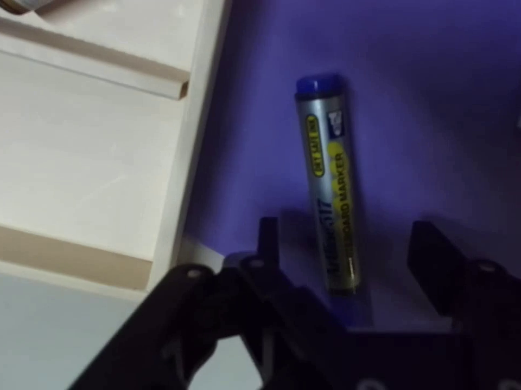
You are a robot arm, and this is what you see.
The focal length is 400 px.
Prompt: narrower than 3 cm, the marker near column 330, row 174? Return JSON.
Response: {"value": true}

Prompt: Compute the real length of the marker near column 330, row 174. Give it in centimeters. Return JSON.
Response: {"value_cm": 9.2}

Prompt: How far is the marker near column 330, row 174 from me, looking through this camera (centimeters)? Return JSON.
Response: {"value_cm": 15.5}

